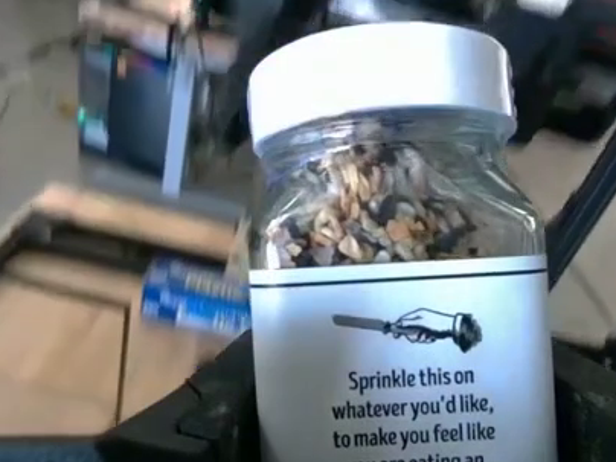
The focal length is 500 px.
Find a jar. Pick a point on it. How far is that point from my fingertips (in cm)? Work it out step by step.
Where the fingertips would meet: at (386, 340), depth ~ 11.0 cm
Jar: at (400, 263), depth ~ 6.5 cm
Forward = object depth - fingertip depth = 6.5 - 11.0 = -4.5 cm
Right of the fingertips ~ -0.2 cm
Down from the fingertips ~ -1.8 cm
Distance = sqrt(forward**2 + right**2 + down**2) = sqrt((-4.5)**2 + (-0.2)**2 + (-1.8)**2) = 4.9 cm
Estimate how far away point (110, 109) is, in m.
2.41
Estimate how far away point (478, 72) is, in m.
0.07
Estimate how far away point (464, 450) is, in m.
0.06
